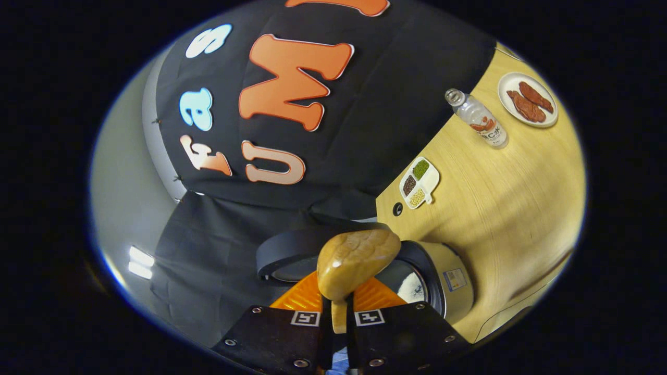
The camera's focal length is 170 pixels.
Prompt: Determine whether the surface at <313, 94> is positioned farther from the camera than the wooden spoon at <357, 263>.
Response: yep

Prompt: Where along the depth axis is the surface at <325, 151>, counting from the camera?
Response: Somewhere near 0.637 m.

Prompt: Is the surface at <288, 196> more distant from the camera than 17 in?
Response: yep

